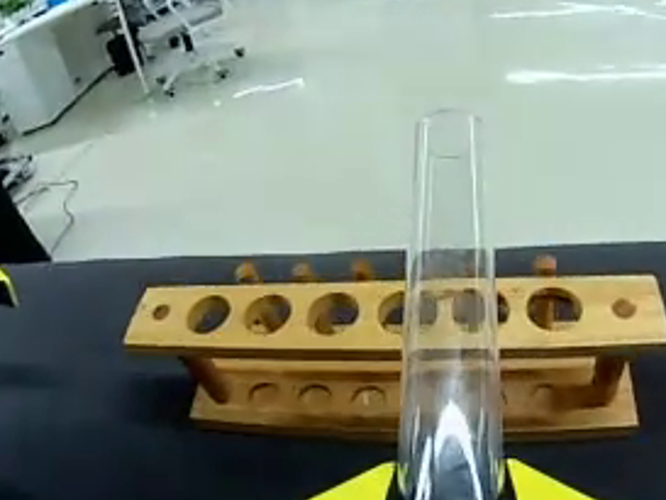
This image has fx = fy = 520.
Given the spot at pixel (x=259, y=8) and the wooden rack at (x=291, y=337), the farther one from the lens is the spot at pixel (x=259, y=8).
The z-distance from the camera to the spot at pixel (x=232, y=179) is 2.0 metres.
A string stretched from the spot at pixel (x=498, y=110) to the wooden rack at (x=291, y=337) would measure 2.0 metres.
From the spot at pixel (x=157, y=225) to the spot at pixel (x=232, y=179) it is 0.4 metres.
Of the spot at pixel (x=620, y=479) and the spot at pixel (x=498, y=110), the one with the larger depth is the spot at pixel (x=498, y=110).
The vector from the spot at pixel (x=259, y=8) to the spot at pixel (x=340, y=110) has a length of 2.2 metres.
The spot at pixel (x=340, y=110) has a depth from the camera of 2.3 metres.
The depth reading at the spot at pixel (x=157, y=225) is 1.9 metres.
